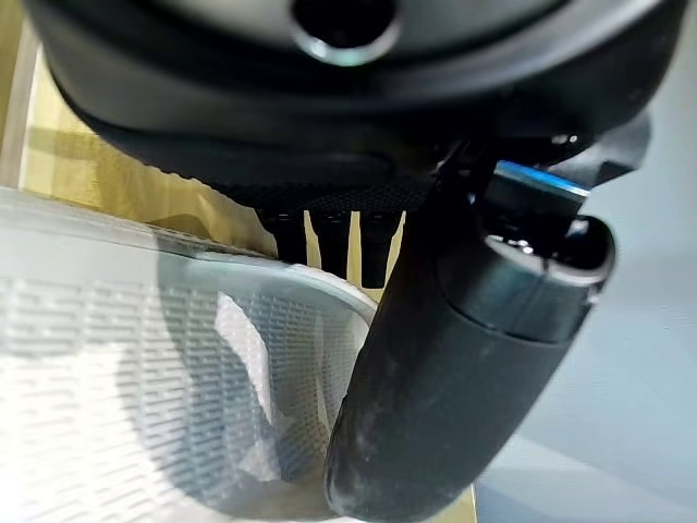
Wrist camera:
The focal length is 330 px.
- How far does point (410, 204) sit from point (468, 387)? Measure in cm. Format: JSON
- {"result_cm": 4.1}
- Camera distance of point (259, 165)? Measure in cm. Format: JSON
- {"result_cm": 5.4}
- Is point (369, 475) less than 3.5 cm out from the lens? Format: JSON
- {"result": false}
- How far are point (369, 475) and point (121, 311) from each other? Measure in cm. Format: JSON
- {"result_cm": 6.8}
